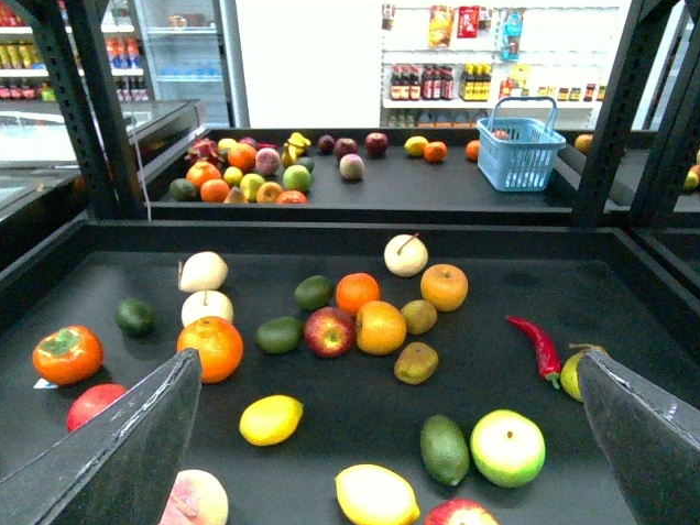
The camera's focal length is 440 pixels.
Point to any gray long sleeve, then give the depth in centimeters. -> I'd need a view that shows the gray long sleeve, and this one doesn't.
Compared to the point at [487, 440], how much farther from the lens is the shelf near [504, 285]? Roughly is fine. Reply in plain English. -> From the camera, the shelf near [504, 285] is more distant than the point at [487, 440] by 37 centimeters.
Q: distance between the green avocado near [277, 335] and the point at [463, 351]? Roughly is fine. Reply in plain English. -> The direct distance between the green avocado near [277, 335] and the point at [463, 351] works out to 30 centimeters.
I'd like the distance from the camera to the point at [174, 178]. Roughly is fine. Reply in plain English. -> The camera is separated from the point at [174, 178] by 137 centimeters.
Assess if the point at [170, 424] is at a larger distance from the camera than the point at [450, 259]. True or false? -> False.
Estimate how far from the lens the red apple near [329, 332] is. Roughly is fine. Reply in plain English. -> From the lens, the red apple near [329, 332] is about 67 centimeters away.
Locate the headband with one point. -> I can't tell, because I don't see any headband.
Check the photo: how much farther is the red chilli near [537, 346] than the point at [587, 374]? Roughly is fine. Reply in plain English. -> With the point at [587, 374] set to zero depth, the red chilli near [537, 346] sits at 60 centimeters.
